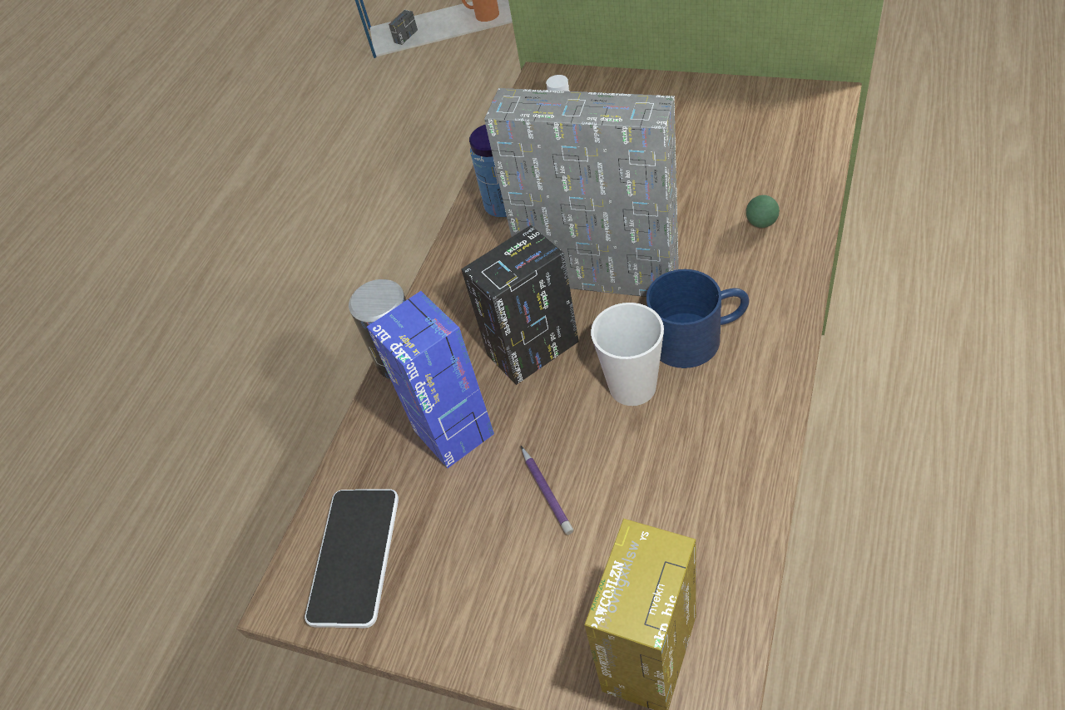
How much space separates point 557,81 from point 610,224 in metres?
0.290

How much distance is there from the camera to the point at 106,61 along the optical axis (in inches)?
113.26

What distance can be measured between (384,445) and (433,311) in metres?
0.226

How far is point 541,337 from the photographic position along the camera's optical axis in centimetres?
105.7

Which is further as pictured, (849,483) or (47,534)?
(47,534)

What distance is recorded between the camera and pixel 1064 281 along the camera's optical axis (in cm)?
180.1

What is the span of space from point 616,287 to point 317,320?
1.077 meters

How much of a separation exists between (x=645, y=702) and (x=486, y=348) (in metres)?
0.462

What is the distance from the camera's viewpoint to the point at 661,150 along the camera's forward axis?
945 millimetres

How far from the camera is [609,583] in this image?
0.733 meters

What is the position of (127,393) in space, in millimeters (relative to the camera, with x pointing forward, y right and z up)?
(1984, -901, -86)

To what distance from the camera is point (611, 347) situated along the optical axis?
103.7 centimetres

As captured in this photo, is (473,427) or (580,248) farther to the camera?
(580,248)

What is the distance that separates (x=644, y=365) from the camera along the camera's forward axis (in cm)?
97.0

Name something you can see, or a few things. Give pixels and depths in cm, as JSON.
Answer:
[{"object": "pen", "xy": [547, 493], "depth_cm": 97.7}]

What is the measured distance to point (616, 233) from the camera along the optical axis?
1063mm

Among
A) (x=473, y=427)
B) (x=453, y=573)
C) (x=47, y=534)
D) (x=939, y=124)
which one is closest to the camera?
(x=453, y=573)

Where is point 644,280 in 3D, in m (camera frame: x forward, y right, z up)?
(1.117, 0.140, 0.093)
